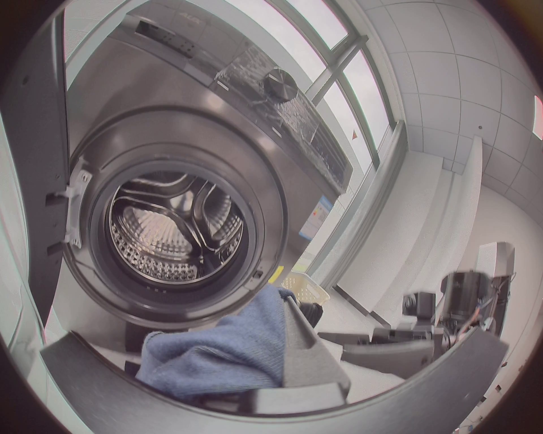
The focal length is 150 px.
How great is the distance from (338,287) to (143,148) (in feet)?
8.390

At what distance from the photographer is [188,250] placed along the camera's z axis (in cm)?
51.8

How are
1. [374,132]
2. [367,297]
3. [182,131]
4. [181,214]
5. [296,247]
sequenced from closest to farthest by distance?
[182,131] → [296,247] → [181,214] → [374,132] → [367,297]

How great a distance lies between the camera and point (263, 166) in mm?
244

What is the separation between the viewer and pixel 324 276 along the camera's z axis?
173.9 cm

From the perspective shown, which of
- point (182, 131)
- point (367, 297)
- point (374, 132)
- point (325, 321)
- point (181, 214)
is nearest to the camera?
point (182, 131)

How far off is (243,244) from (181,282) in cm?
20.5

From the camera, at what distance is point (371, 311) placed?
5.557ft

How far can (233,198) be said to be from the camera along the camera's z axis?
242 mm

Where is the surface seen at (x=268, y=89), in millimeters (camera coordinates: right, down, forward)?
(-3, -195, 181)

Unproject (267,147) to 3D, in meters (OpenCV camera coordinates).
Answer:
(-0.006, -0.115, 0.230)

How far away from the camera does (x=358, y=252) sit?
2007 millimetres

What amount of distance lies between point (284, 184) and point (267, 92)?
0.530ft

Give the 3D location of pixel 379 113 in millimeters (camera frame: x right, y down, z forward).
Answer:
(1404, -1347, 1382)

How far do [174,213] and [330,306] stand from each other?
1.803 m

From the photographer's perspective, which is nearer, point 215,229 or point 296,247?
point 296,247

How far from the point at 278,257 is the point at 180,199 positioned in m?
0.370

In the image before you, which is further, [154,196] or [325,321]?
[325,321]

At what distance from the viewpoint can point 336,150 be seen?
0.309 metres

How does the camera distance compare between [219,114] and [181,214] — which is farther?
[181,214]

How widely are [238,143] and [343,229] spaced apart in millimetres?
1918

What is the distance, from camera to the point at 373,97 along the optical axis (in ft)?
3.985

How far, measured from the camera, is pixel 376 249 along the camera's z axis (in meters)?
1.843
